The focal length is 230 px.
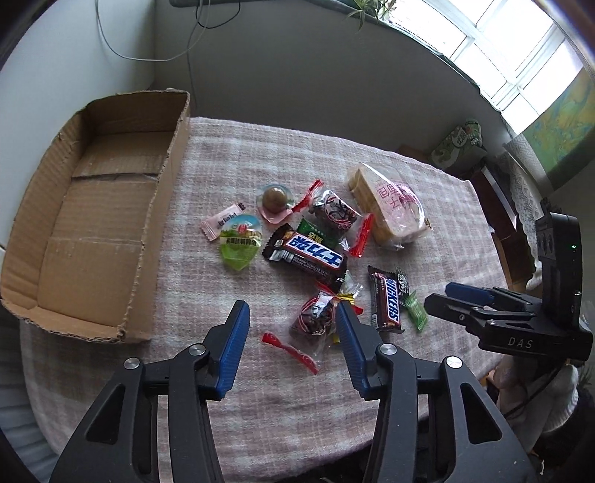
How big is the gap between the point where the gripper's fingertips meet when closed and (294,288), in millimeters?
84

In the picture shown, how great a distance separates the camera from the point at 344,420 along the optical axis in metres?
0.171

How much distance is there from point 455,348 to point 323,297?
231 millimetres

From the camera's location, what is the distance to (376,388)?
0.204 ft

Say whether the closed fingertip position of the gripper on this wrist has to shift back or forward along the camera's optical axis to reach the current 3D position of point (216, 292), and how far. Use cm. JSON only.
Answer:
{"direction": "forward", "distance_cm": 6.1}

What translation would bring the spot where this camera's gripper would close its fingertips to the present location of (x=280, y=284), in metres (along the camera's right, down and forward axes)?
(-0.012, 0.001, 0.081)

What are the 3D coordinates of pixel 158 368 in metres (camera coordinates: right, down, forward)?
(-0.051, 0.046, 0.066)

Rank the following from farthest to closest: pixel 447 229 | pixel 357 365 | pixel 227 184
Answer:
pixel 447 229 → pixel 227 184 → pixel 357 365

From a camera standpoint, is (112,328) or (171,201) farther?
(171,201)

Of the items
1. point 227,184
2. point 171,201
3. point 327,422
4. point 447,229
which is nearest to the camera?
point 327,422

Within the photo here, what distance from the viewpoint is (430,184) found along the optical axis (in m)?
0.359

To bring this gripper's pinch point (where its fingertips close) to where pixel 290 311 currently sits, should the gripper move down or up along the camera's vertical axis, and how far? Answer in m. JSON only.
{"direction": "down", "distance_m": 0.024}

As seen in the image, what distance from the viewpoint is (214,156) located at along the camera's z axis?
24.6cm

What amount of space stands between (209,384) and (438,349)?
286 millimetres

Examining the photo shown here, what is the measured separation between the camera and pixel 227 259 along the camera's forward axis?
0.198 metres

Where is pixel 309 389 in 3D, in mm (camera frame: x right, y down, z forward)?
(14, 129, 177)

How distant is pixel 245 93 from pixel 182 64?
22.4 cm

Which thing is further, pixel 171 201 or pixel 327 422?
pixel 171 201

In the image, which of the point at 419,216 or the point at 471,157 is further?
the point at 471,157

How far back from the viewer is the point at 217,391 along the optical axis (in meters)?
0.062

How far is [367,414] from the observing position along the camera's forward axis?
178 millimetres

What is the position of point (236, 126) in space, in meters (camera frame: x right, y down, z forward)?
(-0.077, -0.163, 0.273)

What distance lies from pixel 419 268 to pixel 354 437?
8.76 inches

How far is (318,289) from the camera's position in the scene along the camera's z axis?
19.9 cm

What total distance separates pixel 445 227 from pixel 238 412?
39.0 cm

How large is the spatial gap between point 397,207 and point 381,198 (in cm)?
2.2

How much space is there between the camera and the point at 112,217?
17.9cm
